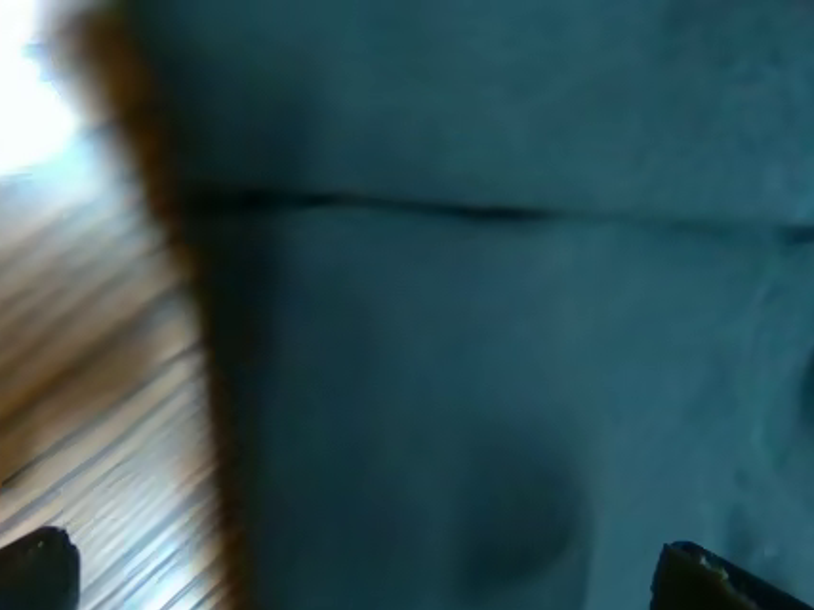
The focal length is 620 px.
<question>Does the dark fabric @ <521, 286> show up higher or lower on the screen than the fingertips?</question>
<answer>Higher</answer>
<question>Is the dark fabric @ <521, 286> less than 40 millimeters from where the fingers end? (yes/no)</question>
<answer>No</answer>
